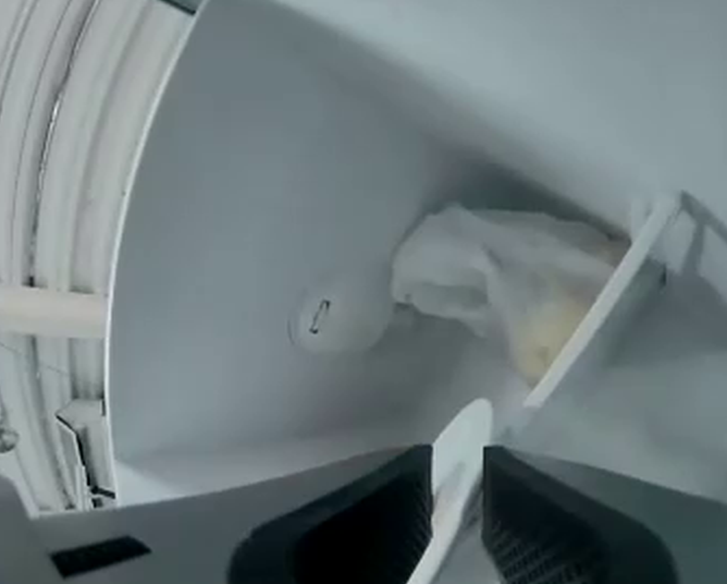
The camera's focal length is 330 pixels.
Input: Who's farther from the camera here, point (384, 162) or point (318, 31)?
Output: point (384, 162)
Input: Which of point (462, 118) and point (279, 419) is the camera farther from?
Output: Point (279, 419) is further.
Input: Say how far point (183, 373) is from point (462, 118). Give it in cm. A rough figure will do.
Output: The distance is about 31 cm.
